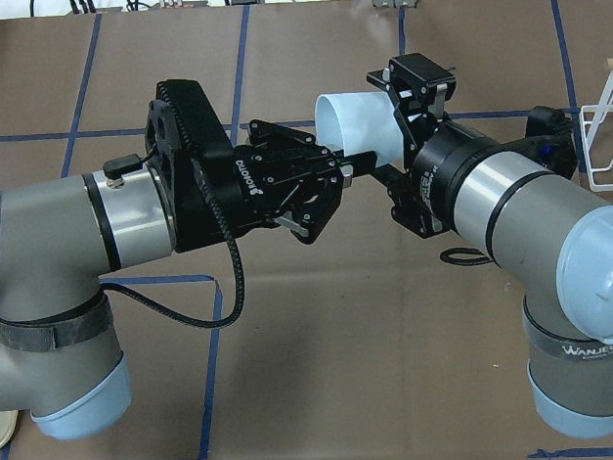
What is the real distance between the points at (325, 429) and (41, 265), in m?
0.416
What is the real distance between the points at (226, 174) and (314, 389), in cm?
37.5
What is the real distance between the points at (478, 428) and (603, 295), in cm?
43.7
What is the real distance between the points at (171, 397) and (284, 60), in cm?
53.3
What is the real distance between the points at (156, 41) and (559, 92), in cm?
63.0
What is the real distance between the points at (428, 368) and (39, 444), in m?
0.474
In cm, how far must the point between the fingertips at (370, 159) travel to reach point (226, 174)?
14.0
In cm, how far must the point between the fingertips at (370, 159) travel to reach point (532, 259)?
22.2
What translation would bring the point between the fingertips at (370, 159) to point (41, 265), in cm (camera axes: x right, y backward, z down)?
-22.1, 13.6, 9.7
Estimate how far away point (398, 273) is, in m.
0.886
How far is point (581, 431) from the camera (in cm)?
51.0
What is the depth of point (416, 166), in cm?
52.8
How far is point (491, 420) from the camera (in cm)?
79.8
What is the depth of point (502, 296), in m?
0.863
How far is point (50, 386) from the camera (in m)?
0.504
